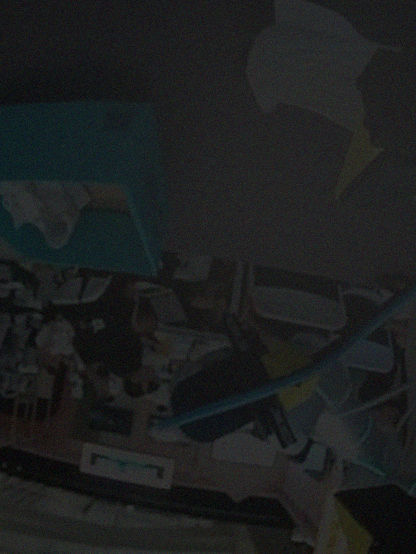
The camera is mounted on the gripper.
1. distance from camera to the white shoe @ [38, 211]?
64 cm or so.
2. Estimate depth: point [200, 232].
Maybe 93 cm.
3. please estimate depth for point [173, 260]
About 241 cm from the camera.
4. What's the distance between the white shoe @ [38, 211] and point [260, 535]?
Just about 760 cm.
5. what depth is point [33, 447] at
Looks like 654 cm.
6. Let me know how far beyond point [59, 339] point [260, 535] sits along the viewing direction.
About 196 cm further away.
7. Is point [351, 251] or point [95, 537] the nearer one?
Pretty sure it's point [351, 251].
